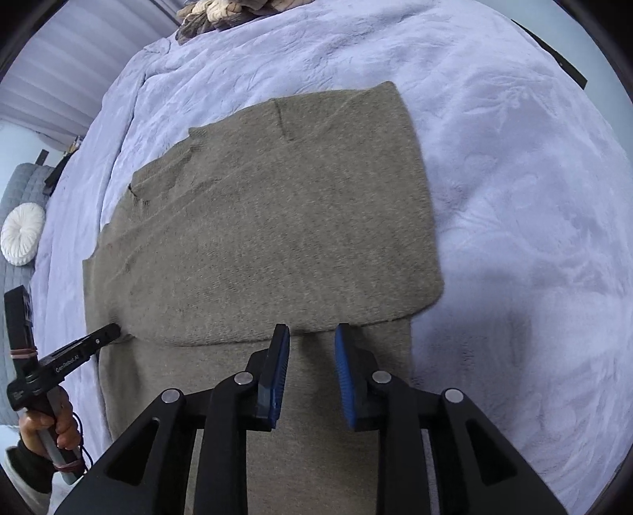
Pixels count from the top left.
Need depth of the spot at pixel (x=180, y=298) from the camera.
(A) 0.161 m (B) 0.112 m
(A) 0.161 m
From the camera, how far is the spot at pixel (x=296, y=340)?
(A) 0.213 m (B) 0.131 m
(B) 0.131 m
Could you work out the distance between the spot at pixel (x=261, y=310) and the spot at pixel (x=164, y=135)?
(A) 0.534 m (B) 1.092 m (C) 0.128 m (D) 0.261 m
(D) 0.261 m
